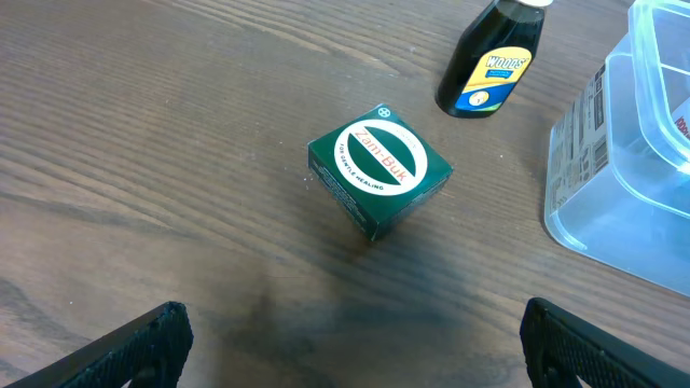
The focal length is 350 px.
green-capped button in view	no
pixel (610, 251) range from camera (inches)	8.0
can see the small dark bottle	yes
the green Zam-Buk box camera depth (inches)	8.0
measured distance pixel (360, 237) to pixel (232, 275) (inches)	3.0
